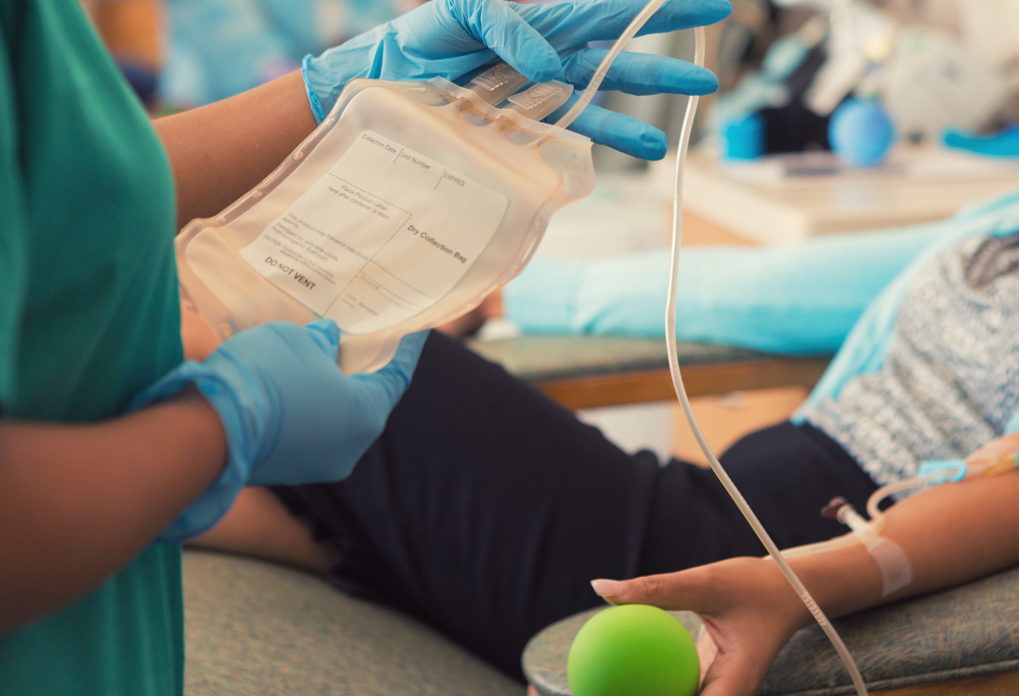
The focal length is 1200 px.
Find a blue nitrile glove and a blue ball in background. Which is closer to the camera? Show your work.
Blue nitrile glove: pixel (285, 411), depth ≈ 48.3 cm
Blue ball in background: pixel (861, 133), depth ≈ 142.3 cm
Compare the depths: 48.3 < 142.3
Closer to the camera: blue nitrile glove
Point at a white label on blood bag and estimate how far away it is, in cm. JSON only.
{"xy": [377, 236], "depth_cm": 56.5}
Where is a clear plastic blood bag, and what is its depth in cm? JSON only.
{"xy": [390, 213], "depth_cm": 56.8}
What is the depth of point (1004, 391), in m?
0.779
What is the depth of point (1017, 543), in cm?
65.3
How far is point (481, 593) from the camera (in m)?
0.728
